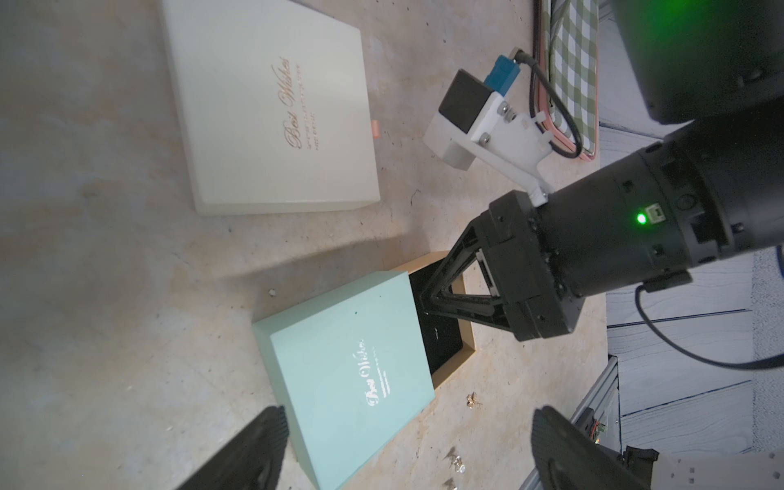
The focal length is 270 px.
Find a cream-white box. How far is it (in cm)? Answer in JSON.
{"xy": [268, 65], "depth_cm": 13.0}
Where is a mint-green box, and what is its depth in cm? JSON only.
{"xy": [341, 348], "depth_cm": 15.1}
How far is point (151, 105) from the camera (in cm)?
12.9
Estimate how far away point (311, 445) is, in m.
0.139
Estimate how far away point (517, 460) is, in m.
0.352
